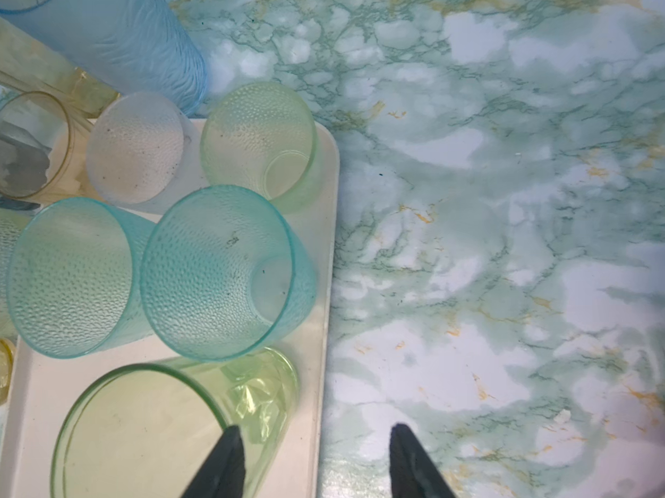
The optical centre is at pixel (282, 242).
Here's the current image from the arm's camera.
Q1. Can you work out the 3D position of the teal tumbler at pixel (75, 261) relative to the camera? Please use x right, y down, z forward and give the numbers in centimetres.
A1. [-12.7, 1.1, 18.9]

